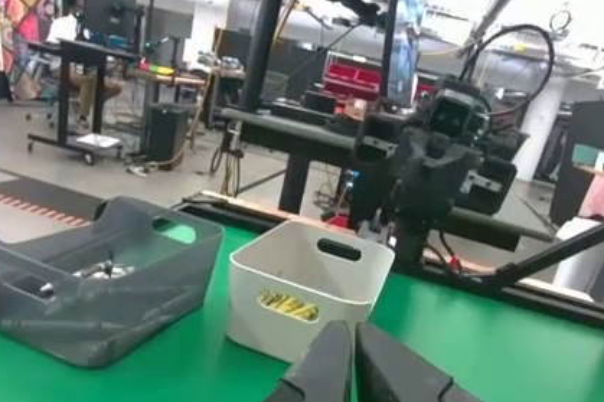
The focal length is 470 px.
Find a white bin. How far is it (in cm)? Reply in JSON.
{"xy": [309, 271], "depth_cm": 59.1}
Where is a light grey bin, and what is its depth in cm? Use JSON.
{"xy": [84, 320], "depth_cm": 34.1}
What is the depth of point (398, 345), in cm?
9.0
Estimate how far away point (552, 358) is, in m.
0.56
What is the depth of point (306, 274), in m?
0.59
